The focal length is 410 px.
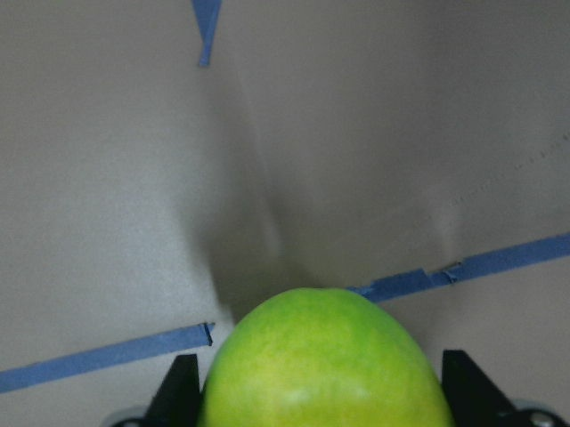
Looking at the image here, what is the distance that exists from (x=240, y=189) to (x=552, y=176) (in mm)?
116

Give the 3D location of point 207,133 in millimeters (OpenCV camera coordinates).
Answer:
(-28, -29, 149)

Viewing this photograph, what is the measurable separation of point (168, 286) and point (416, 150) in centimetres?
10.9

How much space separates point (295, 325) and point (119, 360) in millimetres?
89

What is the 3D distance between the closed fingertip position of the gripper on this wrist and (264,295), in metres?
0.03

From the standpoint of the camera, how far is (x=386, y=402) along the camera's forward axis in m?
0.11

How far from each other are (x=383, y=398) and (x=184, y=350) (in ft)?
0.30

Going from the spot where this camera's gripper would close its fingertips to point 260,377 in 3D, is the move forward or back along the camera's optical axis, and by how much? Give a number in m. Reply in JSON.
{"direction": "back", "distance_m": 0.040}

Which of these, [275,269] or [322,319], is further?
[275,269]

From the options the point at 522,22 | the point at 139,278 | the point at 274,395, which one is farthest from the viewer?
the point at 139,278

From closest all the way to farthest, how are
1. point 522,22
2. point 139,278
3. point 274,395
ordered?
1. point 274,395
2. point 522,22
3. point 139,278

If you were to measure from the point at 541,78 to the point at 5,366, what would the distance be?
239 mm

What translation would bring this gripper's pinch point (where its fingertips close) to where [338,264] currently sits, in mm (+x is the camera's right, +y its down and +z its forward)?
(9, -38, 3)

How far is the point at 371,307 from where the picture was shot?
144mm

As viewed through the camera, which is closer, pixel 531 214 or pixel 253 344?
pixel 253 344

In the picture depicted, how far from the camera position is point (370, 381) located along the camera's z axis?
117mm

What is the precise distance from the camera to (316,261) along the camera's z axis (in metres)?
0.16

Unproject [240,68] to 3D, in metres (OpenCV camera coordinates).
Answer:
(-0.016, -0.050, 0.143)

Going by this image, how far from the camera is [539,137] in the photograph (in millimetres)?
150

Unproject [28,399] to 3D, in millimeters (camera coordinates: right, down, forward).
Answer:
(-113, 81, 179)

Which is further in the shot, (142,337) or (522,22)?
(142,337)

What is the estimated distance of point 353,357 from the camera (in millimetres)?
120

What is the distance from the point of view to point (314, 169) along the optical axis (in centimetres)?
15.3

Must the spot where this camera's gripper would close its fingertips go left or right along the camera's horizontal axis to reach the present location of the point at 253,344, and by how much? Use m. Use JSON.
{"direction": "left", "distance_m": 0.022}

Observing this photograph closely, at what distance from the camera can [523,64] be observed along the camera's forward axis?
0.470ft

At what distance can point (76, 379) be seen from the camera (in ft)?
0.58
